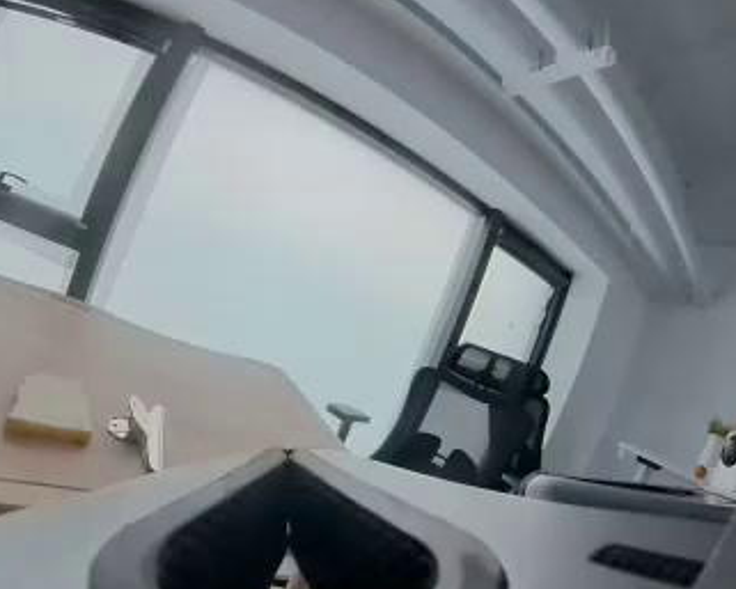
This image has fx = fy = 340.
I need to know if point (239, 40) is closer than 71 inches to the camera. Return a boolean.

true

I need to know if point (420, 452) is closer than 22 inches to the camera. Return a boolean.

false

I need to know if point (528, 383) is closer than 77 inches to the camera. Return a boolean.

true

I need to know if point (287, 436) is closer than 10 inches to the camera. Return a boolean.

false

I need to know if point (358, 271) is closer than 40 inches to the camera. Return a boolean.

false

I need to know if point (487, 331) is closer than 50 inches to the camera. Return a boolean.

false

